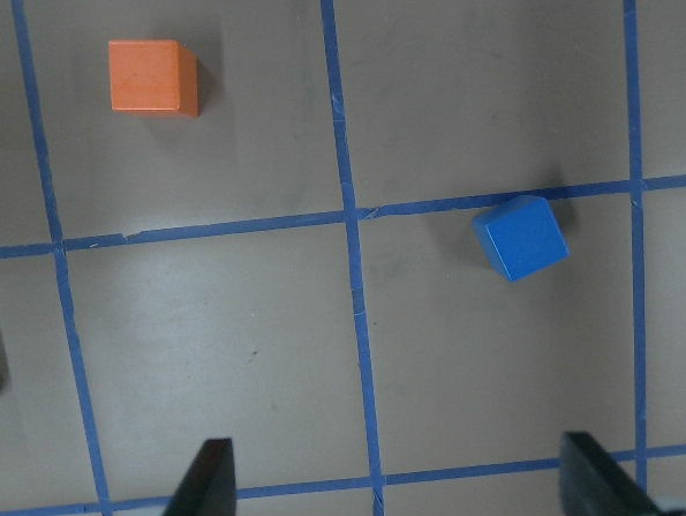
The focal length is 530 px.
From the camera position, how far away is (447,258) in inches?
17.59

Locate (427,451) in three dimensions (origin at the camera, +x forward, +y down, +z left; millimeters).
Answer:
(475, 172, -75)

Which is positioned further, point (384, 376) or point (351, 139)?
point (384, 376)

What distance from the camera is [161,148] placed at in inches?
17.25

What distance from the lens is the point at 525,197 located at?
417mm

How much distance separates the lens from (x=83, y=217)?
0.448 metres

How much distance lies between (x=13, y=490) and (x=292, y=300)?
0.309 m

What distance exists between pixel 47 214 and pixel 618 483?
46.0cm

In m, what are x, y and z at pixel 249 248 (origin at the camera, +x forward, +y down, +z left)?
(0.449, -0.008, 0.078)

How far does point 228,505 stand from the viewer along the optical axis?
5.53 inches

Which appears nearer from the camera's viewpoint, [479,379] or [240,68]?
[240,68]

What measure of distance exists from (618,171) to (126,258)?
1.364 ft

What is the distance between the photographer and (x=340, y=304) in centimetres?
45.5

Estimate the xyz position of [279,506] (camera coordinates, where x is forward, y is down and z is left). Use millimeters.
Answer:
(486, 224, 57)

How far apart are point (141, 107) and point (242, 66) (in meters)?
0.089

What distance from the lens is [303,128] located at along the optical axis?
1.420 feet

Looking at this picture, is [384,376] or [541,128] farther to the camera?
[384,376]

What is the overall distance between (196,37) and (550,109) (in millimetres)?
289

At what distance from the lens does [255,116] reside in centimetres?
43.2

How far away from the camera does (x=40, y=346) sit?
46.7 cm

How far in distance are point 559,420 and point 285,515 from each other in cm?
26.0
